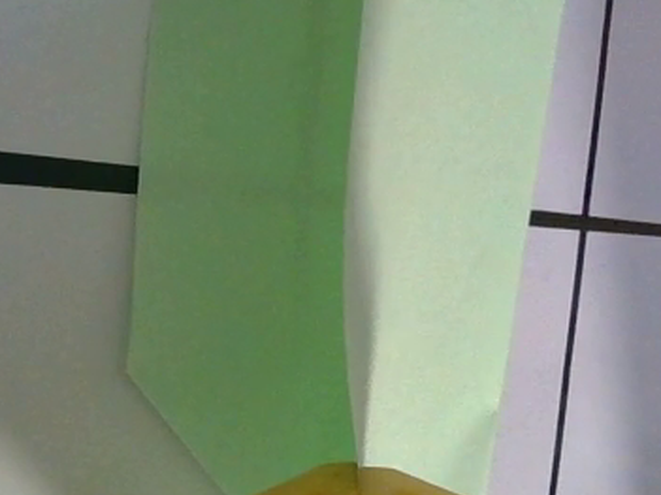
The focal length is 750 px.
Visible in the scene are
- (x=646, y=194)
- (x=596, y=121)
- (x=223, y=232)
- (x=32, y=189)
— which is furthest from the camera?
(x=646, y=194)

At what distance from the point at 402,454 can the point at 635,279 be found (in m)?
0.110

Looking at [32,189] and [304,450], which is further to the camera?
[304,450]

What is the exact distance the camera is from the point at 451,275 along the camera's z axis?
151 millimetres

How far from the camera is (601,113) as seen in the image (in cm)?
19.5

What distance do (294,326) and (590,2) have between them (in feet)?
0.386

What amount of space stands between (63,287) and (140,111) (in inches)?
1.04

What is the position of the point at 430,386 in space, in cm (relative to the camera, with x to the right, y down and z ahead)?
(2.0, 2.8, 15.1)

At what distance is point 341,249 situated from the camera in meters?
0.132

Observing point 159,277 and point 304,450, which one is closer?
point 159,277

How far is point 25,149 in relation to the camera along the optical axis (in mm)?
95

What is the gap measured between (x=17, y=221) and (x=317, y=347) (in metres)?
0.057

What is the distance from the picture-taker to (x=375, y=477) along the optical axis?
0.087 meters

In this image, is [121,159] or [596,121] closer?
[121,159]

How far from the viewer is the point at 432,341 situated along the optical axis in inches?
5.88

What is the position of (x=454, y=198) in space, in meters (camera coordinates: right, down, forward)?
(0.025, -0.010, 0.148)

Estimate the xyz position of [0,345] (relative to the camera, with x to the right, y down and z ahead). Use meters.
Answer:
(-0.042, 0.013, 0.096)

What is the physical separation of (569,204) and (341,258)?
3.27 inches

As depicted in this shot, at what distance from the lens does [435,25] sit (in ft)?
0.442

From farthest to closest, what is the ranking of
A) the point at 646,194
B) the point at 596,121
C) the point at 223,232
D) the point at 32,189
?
the point at 646,194 → the point at 596,121 → the point at 223,232 → the point at 32,189

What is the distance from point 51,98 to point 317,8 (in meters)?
0.049

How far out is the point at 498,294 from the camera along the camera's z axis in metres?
0.165

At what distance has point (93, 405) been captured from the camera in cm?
10.5
